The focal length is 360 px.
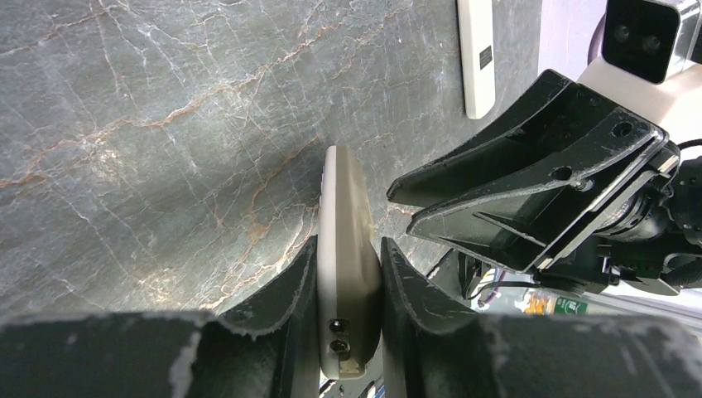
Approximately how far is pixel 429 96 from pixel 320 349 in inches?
10.46

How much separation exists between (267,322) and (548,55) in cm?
72.3

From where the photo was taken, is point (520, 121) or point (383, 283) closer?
point (383, 283)

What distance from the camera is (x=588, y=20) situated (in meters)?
0.587

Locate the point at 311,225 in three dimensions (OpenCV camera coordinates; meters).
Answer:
(-0.028, 0.016, 0.223)

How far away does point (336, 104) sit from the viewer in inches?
8.90

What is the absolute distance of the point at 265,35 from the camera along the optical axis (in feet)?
0.582

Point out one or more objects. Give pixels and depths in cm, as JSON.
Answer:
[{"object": "white remote", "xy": [478, 57], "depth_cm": 35.4}]

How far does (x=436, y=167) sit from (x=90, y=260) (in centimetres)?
16.5

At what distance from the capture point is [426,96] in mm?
317

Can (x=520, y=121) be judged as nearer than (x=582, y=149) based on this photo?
No

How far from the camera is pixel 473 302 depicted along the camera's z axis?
500 mm

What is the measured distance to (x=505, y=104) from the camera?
502mm

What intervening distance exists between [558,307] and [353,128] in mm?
705

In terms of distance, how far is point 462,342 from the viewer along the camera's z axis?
0.042m

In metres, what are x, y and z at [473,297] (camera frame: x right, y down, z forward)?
(0.153, 0.128, 0.470)

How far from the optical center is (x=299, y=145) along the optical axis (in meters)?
0.206

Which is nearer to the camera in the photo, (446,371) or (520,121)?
(446,371)
